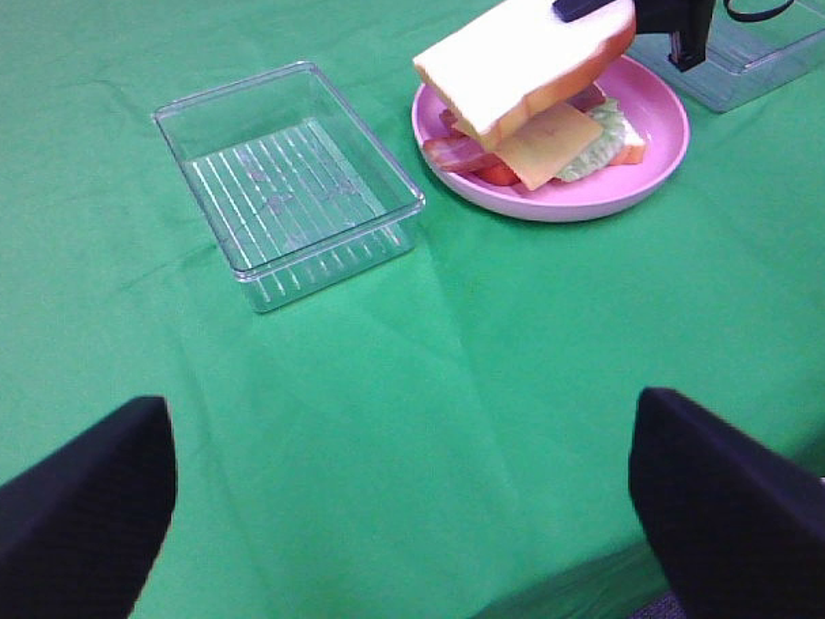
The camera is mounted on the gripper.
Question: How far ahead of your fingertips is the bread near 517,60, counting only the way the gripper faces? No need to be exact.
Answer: Moving straight along its axis, the tool tip reaches the level of the bread near 517,60 after 358 mm.

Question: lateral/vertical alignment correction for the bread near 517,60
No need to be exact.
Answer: Along its own axes, the gripper should go toward the bread near 517,60 by 82 mm to the right and 40 mm up.

